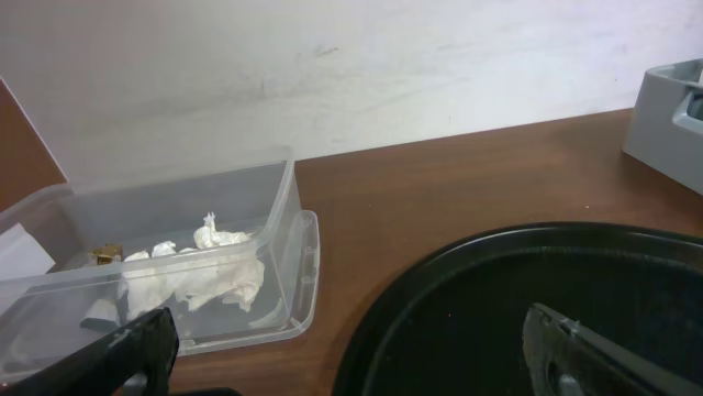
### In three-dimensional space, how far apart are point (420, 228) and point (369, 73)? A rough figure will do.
About 28 centimetres apart.

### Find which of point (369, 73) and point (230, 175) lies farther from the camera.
Point (369, 73).

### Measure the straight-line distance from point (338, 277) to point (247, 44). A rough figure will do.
approx 39 centimetres

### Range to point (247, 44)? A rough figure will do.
I'd estimate 54 centimetres.

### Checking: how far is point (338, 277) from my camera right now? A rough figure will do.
Depth: 36 centimetres.

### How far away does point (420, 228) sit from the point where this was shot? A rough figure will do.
Looks like 41 centimetres.

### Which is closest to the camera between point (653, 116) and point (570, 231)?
Point (570, 231) is in front.

